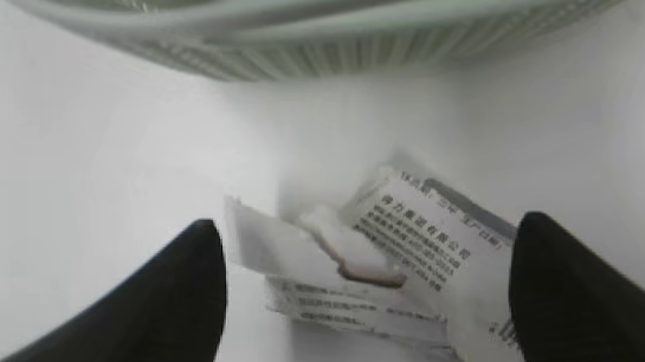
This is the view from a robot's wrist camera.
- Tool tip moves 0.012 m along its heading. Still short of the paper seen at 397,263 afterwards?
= Yes.
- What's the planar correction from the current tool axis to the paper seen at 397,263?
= Right 0.008 m, down 0.023 m.
